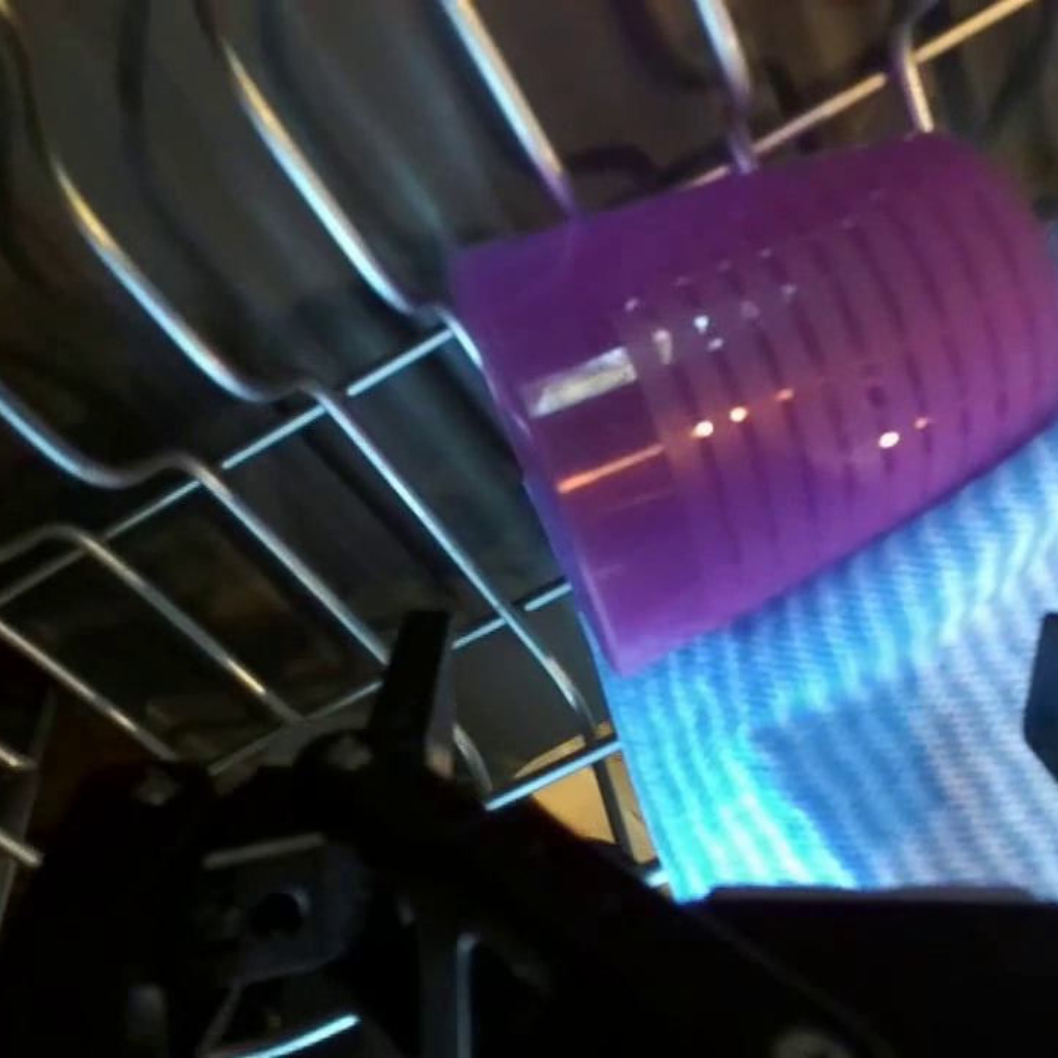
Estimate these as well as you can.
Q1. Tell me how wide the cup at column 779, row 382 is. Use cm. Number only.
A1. 6.2

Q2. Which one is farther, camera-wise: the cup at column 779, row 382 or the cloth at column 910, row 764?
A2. cloth

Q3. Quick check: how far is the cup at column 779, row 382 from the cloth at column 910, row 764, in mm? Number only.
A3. 73

